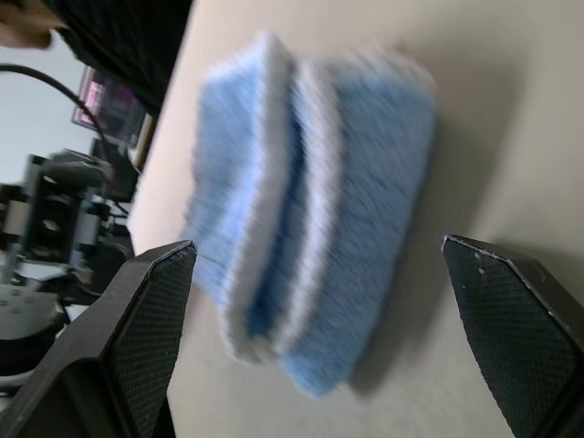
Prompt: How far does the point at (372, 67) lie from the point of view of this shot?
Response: 9.6cm.

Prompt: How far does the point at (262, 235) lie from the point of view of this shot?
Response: 10.3cm.

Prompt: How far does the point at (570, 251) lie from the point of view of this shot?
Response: 8.1cm.

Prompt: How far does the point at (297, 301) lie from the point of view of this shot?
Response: 10.0cm.

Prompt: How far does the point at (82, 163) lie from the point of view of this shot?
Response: 17.5cm.

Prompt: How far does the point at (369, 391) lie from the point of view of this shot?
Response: 11.1cm.

